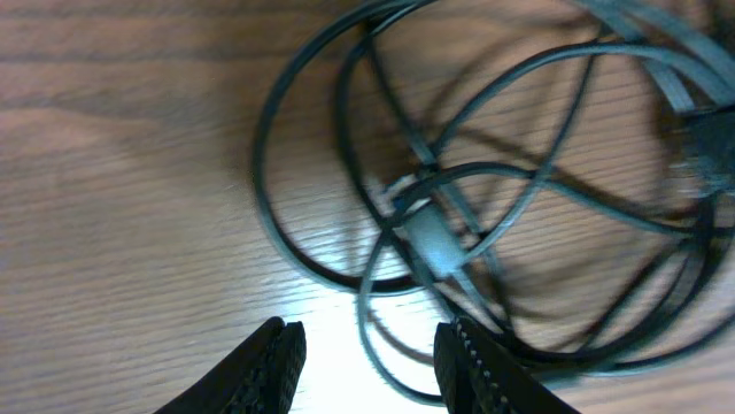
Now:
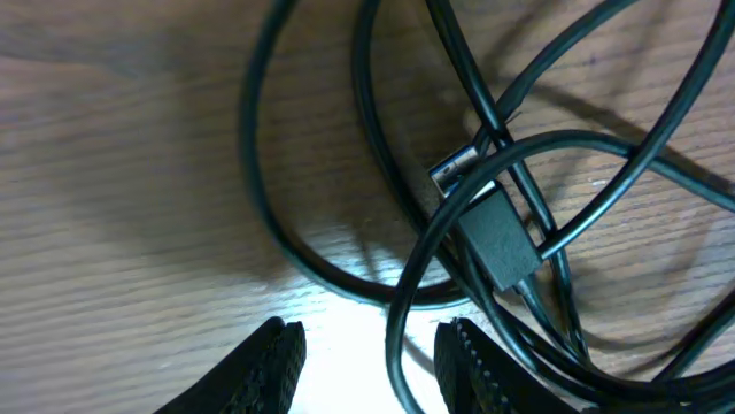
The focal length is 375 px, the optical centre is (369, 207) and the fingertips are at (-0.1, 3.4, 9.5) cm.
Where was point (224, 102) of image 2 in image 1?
[240, 144]
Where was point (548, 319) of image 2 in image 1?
[484, 303]
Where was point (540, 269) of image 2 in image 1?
[475, 265]
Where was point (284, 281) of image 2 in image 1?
[284, 274]
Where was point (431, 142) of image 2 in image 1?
[389, 170]
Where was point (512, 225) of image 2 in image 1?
[443, 230]
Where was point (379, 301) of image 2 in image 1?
[355, 289]
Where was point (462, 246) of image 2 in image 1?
[409, 247]
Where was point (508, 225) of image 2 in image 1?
[440, 230]
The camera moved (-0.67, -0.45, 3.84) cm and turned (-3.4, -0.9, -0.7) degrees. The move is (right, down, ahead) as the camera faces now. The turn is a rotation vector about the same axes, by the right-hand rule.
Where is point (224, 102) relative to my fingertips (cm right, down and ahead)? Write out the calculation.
In image 1: (240, 144)
Lens distortion: small
Corrected for the turn = (240, 144) rotated by (3.4, 0.9, 0.7) degrees = (246, 120)
Parallax in x = 246 - 224 = 22 px
Pixels from centre = 246 - 369 = -123 px
Depth = (focal length × move right - pixels from centre × move ahead) / parallax = (375 × (-0.67) - (-123) × 3.84) / 22 = (-251.25 - (-472.32)) / 22 = 221.07 / 22 = 10.0 cm
Right of the camera = (x - centre x) × depth / focal length = (224 - 369) × 10.0 / 375 = -3.9 cm
Down from the camera = (y - centre y) × depth / focal length = (102 - 207) × 10.0 / 375 = -2.8 cm
From the fingertips = (right, down, depth) - fingertips = (-3.9, -2.8, 10.0) - (-0.1, 3.4, 9.5) = (-3.8, -6.2, 0.5) cm
Between the fingers? no
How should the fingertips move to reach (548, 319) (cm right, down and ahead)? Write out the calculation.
In image 1: (484, 303)
Lens distortion: small
Corrected for the turn = (484, 303) rotated by (3.4, 0.9, 0.7) degrees = (488, 281)
Parallax in x = 488 - 548 = -60 px
Pixels from centre = 488 - 369 = 119 px
Depth = (focal length × move right - pixels from centre × move ahead) / parallax = (375 × (-0.67) - 119 × 3.84) / (-60) = (-251.25 - 456.96) / (-60) = -708.21 / (-60) = 11.8 cm
Right of the camera = (x - centre x) × depth / focal length = (548 - 369) × 11.8 / 375 = 5.6 cm
Down from the camera = (y - centre y) × depth / focal length = (319 - 207) × 11.8 / 375 = 3.5 cm
From the fingertips = (right, down, depth) - fingertips = (5.6, 3.5, 11.8) - (-0.1, 3.4, 9.5) = (5.7, 0.1, 2.3) cm
Between the fingers? no
